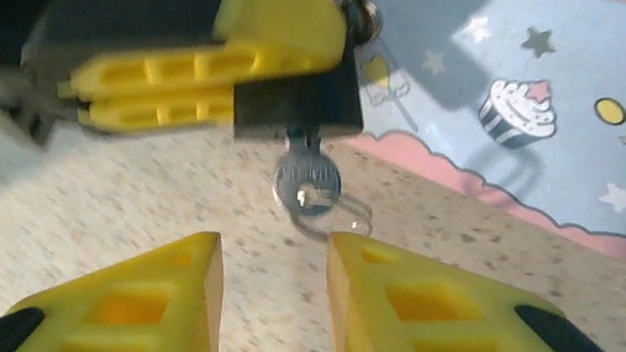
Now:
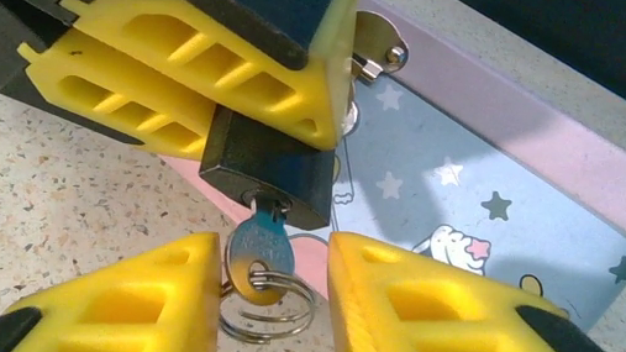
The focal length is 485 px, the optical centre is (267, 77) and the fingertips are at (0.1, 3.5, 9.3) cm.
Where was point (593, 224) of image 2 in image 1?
out of view
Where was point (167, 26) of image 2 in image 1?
[124, 68]
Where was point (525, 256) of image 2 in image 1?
[590, 81]
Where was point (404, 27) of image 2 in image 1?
out of view
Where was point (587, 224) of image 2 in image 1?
out of view
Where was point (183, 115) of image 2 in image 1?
[211, 98]
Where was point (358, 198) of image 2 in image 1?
[413, 84]
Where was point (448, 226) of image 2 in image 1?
[501, 80]
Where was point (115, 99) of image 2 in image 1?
[161, 112]
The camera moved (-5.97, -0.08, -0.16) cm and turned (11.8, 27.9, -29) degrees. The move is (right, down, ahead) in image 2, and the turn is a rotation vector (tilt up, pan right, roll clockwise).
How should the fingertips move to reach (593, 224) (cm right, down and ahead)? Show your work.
In image 1: out of view, so can't triangulate
Depth: about 11.0 cm
Right of the camera = (x - centre x) * depth / focal length = (593 - 267) * 11.0 / 485 = 7.4 cm
Down from the camera = (y - centre y) * depth / focal length = (224 - 77) * 11.0 / 485 = 3.3 cm
From the fingertips = (right, down, depth) - fingertips = (7.4, 3.3, 11.0) - (0.1, 3.5, 9.3) = (7.3, -0.2, 1.7) cm
Between the fingers? no
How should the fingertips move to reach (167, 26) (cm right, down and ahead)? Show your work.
In image 1: (124, 68)
Lens distortion: small
Without the rotation = (124, 68) rotated by (-11.8, -27.9, 29) degrees = (-190, 15)
Parallax in x = -190 - 167 = -357 px
Pixels from centre = -190 - 267 = -457 px
Depth = (focal length * move right - pixels from centre * move ahead) / parallax = (485 * (-5.97) - (-457) * (-0.16)) / (-357) = (-2895.45 - 73.12) / (-357) = -2968.57 / (-357) = 8.3 cm
Right of the camera = (x - centre x) * depth / focal length = (167 - 267) * 8.3 / 485 = -1.7 cm
Down from the camera = (y - centre y) * depth / focal length = (26 - 77) * 8.3 / 485 = -0.9 cm
From the fingertips = (right, down, depth) - fingertips = (-1.7, -0.9, 8.3) - (0.1, 3.5, 9.3) = (-1.8, -4.4, -1.0) cm
Between the fingers? no
